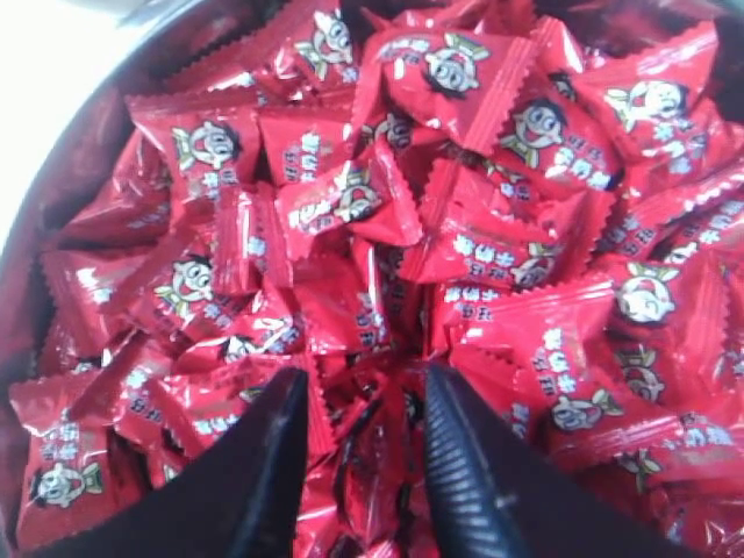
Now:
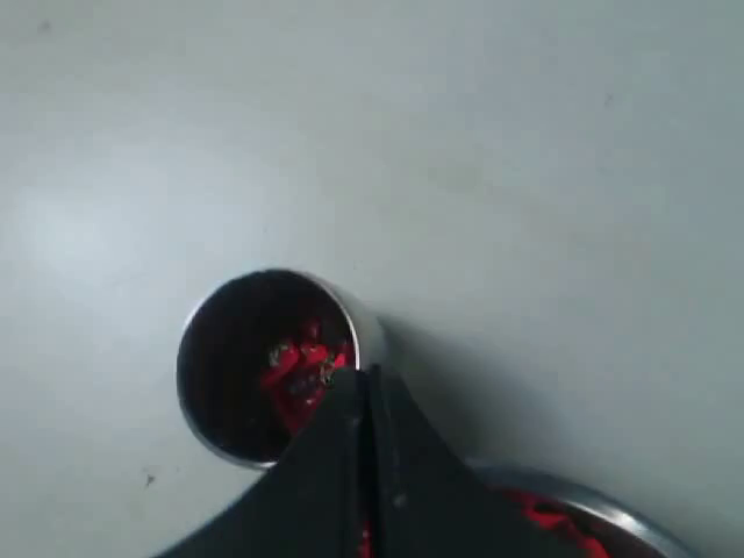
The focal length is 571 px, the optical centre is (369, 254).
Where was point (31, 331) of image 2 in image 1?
out of view
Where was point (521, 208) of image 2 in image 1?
out of view
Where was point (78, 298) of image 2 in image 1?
out of view
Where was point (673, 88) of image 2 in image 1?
out of view
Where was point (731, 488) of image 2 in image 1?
out of view
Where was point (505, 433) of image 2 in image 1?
out of view
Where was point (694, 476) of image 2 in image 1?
out of view
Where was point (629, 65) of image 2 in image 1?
out of view
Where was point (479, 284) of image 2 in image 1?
out of view
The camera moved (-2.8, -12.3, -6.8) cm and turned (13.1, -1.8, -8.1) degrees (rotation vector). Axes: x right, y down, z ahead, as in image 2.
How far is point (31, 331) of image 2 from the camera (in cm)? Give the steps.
Match in image 1: out of view, so can't triangulate
Estimated depth ≈ 30.6 cm
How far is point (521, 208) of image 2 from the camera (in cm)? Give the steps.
Match in image 1: out of view, so can't triangulate
Estimated depth ≈ 27.5 cm
